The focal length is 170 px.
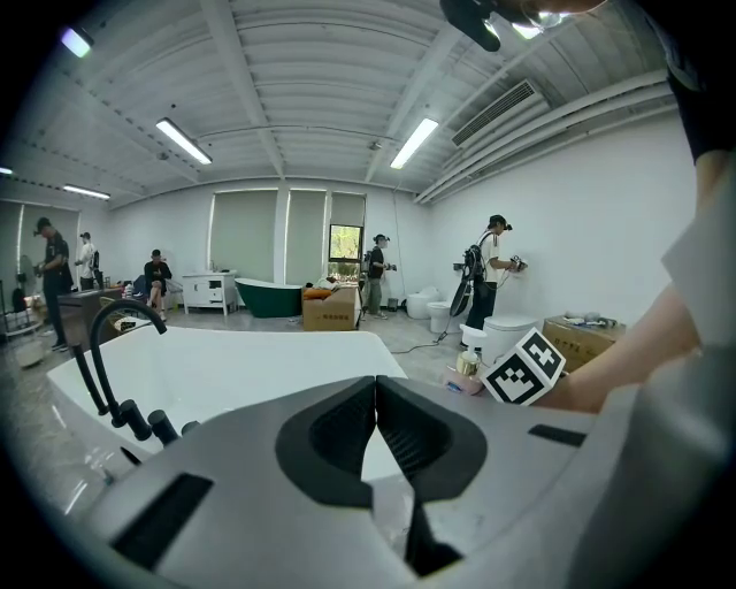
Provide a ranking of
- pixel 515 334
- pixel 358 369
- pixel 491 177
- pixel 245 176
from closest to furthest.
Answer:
1. pixel 358 369
2. pixel 515 334
3. pixel 491 177
4. pixel 245 176

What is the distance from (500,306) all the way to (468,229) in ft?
4.526

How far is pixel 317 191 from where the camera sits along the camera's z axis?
10.453 ft

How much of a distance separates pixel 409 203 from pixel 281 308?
3.377 metres

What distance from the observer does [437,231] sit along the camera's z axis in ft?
11.289

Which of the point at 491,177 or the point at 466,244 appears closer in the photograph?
the point at 491,177

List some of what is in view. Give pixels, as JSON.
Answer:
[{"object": "bottle", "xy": [466, 367]}]

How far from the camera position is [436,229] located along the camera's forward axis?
11.429 ft

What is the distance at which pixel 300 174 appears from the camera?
108.45 inches

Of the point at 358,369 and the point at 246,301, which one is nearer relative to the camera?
the point at 358,369

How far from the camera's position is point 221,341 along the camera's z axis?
69.1 cm

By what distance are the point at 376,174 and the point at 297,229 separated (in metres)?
1.923

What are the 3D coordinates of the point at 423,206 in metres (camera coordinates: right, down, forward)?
(1.159, -1.956, 3.595)

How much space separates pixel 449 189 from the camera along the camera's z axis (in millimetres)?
2894

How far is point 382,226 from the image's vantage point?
3540 millimetres

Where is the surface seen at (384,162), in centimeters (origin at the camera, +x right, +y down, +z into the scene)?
(21.7, -230.4, 264.0)

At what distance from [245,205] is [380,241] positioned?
2.853 m

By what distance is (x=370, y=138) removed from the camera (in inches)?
79.69
